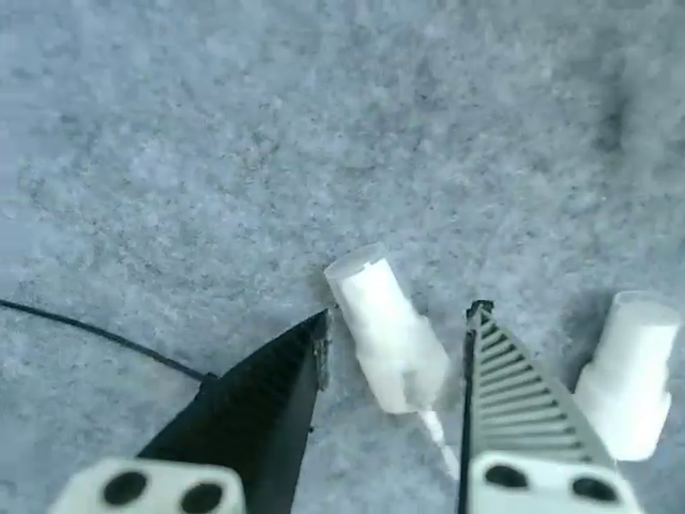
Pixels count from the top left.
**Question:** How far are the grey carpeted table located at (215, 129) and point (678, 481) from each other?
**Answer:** My estimate is 17.9 cm.

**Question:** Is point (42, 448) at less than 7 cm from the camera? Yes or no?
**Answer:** No

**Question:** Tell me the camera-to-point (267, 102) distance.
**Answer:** It's roughly 12.2 cm from the lens.

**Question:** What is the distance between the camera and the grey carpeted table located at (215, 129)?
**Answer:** It's about 12.4 cm away.

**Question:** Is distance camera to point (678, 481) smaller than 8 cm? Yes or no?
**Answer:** No

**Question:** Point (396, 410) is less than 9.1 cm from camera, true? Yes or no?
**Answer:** No

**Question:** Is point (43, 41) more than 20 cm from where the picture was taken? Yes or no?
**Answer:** No

